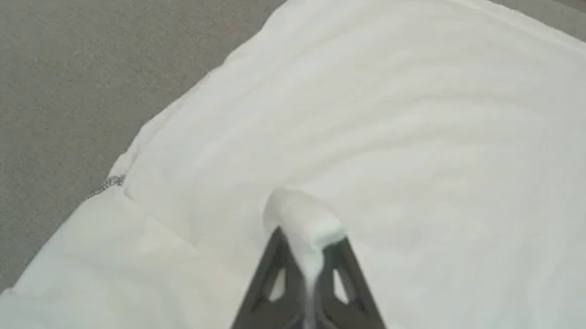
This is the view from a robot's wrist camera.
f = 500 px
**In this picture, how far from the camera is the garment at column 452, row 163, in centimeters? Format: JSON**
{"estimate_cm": 31.7}

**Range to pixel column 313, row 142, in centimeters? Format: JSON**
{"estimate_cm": 33.6}

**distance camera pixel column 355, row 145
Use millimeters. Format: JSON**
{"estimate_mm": 331}

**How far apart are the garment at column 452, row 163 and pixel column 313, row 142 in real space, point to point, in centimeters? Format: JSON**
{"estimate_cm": 9.0}

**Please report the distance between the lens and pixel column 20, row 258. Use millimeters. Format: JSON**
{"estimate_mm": 330}

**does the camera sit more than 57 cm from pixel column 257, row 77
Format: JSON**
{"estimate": false}

